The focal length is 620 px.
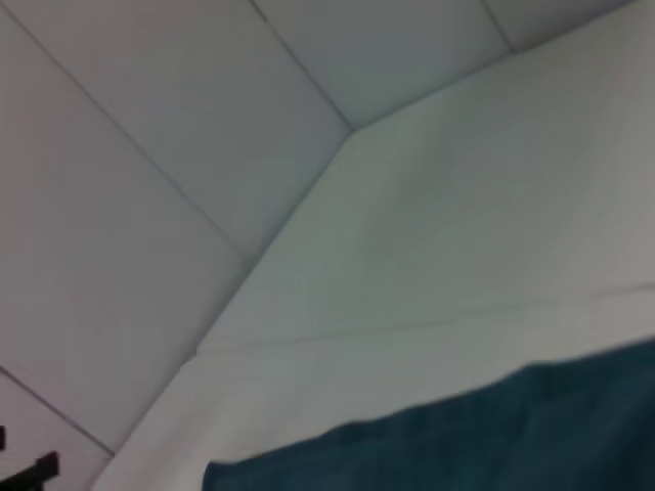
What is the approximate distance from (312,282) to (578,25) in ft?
1.783

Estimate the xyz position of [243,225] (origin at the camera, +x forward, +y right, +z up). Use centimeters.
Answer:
(111.4, -16.2, 4.1)

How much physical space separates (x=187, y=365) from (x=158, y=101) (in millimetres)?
453

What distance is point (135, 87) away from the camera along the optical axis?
3.425 ft

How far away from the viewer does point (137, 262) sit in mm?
972

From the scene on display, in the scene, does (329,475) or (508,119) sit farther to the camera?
(508,119)

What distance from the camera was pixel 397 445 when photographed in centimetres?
47.8

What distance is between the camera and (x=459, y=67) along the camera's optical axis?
1.075 m

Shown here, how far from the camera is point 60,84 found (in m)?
0.962

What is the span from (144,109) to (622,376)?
87.9 cm

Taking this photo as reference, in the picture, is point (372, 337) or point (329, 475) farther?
point (372, 337)

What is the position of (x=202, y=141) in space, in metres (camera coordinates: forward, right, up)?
(1.102, -0.232, 0.189)

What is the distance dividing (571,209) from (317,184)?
0.683 m

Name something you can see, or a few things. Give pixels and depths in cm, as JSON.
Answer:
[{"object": "shirt", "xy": [481, 435], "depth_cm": 42.9}]

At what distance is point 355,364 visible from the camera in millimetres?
618

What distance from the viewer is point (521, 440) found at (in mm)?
404

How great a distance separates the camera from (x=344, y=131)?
1.312 meters

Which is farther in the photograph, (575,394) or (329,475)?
(329,475)
